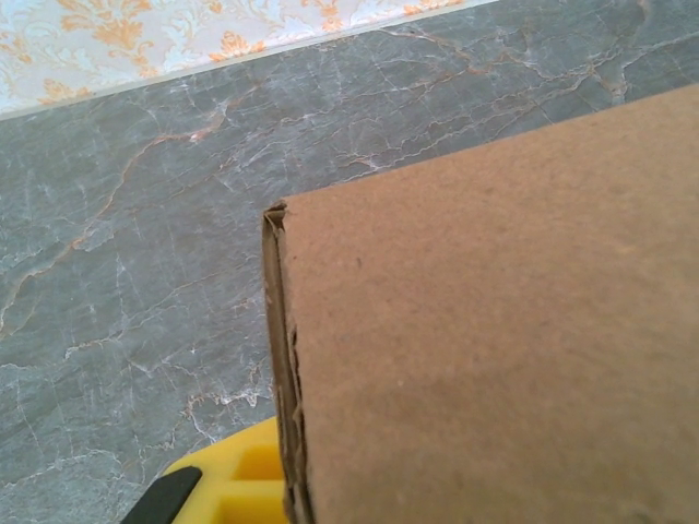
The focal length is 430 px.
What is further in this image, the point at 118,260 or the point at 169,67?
the point at 169,67

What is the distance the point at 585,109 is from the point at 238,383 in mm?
230

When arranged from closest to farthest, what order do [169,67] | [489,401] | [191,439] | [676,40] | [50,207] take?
[489,401] → [191,439] → [676,40] → [50,207] → [169,67]

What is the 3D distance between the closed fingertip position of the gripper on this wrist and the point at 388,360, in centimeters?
4.6

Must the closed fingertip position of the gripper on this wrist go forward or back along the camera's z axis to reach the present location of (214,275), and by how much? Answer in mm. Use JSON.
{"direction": "forward", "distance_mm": 139}

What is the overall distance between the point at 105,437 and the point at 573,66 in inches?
12.52

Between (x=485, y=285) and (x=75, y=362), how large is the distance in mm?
243

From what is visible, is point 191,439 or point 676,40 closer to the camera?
point 191,439

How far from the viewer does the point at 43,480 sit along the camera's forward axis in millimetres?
209

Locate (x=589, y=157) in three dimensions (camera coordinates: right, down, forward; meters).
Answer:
(0.037, -0.016, 0.065)

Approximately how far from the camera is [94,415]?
21.6cm

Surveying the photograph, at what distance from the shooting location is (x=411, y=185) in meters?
0.07

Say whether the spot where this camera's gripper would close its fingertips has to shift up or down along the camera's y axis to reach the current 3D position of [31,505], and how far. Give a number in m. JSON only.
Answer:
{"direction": "down", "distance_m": 0.083}

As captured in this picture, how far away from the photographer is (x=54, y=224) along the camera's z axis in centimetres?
26.6

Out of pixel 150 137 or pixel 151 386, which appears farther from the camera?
pixel 150 137

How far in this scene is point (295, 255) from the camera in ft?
0.21

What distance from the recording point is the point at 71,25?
279 millimetres

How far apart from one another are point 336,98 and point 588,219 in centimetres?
22.7

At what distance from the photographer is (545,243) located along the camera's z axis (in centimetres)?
5.8

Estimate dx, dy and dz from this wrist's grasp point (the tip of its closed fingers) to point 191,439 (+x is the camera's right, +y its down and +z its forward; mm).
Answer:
(-74, 49, 110)

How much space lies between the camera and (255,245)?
0.771 ft

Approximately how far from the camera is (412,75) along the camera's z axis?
25.7 cm

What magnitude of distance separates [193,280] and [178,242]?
2.6 centimetres

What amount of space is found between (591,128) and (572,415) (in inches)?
1.85

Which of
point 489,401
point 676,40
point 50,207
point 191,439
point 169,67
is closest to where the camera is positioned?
point 489,401

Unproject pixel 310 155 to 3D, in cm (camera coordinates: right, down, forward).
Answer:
(-1.9, -6.2, 25.0)

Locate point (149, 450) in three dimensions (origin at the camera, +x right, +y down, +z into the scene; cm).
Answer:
(-9.4, 9.0, 20.5)
